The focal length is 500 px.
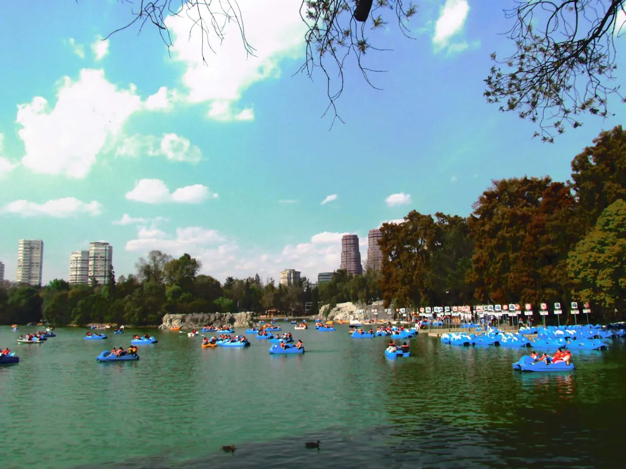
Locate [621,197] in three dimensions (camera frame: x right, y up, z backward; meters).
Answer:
(26.85, 3.23, -43.31)

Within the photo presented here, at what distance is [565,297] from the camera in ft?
159

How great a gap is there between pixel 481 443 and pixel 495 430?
5.27ft

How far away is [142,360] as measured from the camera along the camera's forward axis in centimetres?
4047

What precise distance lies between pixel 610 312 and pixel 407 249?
32.1 m

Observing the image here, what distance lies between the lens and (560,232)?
4838 centimetres

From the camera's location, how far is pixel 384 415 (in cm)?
1836

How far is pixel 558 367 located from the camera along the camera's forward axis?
27.5m

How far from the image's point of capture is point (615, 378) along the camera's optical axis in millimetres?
24672

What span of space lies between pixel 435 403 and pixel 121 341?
54.2 meters

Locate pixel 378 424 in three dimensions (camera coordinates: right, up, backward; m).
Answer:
(2.27, -6.53, -17.16)

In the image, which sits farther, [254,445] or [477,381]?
[477,381]

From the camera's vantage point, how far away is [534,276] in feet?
168

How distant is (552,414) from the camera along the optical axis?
17.7 m

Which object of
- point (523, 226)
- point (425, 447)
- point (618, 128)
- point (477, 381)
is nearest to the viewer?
point (425, 447)

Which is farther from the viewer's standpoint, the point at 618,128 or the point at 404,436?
the point at 618,128

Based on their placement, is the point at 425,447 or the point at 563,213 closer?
the point at 425,447

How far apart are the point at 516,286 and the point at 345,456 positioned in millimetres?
42677

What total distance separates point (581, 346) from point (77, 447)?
36386mm

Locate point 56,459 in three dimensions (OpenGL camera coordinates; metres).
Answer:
(-7.28, -6.38, -14.13)

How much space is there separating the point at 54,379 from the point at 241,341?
24.2 m

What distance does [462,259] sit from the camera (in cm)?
7388

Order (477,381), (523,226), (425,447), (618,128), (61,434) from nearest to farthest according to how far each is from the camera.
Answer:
(425,447) < (61,434) < (477,381) < (618,128) < (523,226)
